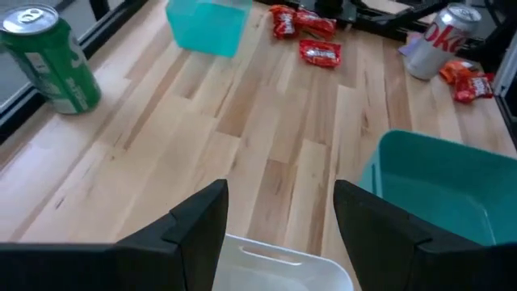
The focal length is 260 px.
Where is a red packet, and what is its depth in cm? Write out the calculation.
Pixel: (320, 52)
Opposite edges: (300, 50), (339, 56)
Size in the image = sqrt((339 - 300)^2 + (56 - 50)^2) = 39 px
True size: about 7.6 cm
Distance = focal length * true size / size in the image = 260 * 7.6 / 39 = 50.7 cm
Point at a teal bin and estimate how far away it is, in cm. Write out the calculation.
Pixel: (212, 39)
Opposite edges: (172, 28), (243, 28)
Size in the image = 243 - 172 = 71 px
True size: about 11.9 cm
Distance = focal length * true size / size in the image = 260 * 11.9 / 71 = 43.6 cm
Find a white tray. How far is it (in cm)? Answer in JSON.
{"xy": [250, 272], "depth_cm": 27.9}
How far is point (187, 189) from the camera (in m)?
0.322
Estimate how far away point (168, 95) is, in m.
0.401
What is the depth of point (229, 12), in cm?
54.8
